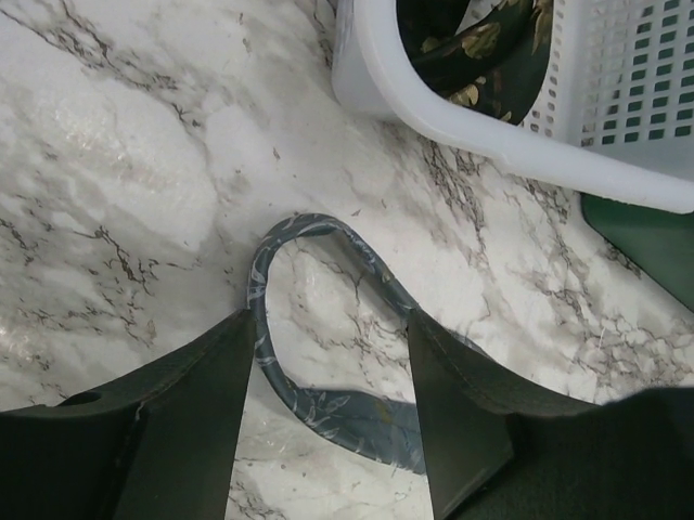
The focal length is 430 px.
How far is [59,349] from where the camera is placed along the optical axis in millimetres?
181

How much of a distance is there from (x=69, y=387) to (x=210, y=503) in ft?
0.398

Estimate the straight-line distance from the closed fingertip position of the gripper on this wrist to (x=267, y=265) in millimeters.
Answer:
81

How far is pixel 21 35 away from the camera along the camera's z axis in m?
0.168

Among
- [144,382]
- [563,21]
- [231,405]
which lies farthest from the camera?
[563,21]

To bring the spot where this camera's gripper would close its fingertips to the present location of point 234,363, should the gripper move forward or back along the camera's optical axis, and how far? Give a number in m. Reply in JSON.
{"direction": "back", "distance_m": 0.027}

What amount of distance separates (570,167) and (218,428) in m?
0.158

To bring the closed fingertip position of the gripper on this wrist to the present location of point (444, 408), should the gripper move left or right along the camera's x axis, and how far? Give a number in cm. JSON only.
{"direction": "right", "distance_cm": 2.7}

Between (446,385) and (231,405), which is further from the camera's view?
(231,405)

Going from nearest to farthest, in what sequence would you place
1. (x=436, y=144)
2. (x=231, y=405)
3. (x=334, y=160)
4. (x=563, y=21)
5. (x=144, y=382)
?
(x=144, y=382)
(x=231, y=405)
(x=334, y=160)
(x=436, y=144)
(x=563, y=21)

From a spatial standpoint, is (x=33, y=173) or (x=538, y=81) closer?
(x=33, y=173)

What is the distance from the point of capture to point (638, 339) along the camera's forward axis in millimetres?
395

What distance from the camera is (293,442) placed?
236 mm

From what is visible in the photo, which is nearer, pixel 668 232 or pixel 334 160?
pixel 334 160

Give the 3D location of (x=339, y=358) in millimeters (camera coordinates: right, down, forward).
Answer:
(-6, 54, 246)

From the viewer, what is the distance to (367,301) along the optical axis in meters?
0.252

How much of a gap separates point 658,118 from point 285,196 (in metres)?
0.246

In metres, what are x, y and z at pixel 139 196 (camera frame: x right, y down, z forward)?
(-0.096, -0.031, 0.192)

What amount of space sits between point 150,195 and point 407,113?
0.127 metres

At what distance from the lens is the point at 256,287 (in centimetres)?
21.6

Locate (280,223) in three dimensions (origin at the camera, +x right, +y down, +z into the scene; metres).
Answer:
(-0.037, -0.022, 0.223)

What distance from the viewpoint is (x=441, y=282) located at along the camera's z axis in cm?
27.8

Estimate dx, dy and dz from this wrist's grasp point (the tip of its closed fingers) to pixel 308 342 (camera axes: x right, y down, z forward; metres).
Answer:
(-0.017, 0.024, 0.087)

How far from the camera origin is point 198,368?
9.4 cm

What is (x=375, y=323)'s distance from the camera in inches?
10.08

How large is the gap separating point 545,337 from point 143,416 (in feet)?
1.064

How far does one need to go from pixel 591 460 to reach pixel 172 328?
0.636 feet
